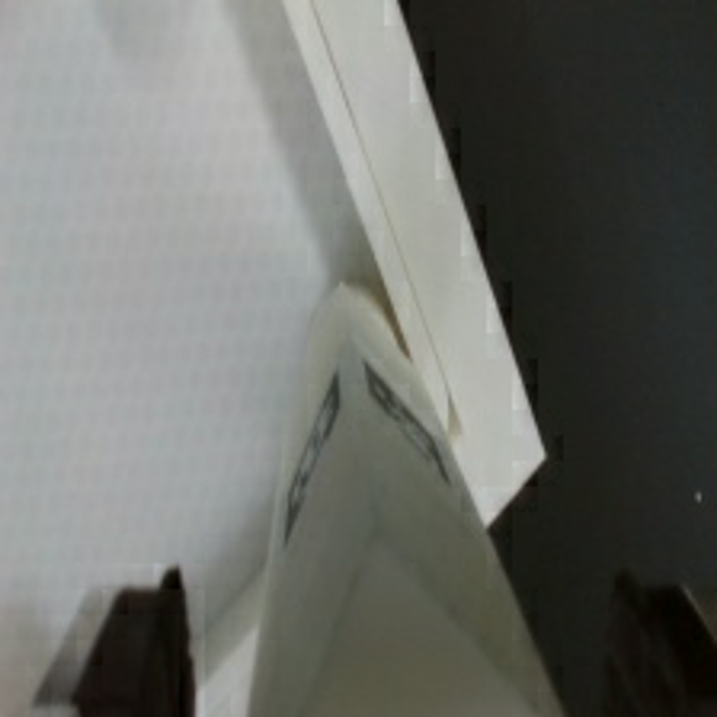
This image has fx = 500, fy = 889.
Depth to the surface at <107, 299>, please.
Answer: 17 cm
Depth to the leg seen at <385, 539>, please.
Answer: 6 cm
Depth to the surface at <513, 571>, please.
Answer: 20 cm
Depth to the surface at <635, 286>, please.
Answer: 19 cm
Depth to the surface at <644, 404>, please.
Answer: 20 cm
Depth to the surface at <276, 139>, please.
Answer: 17 cm
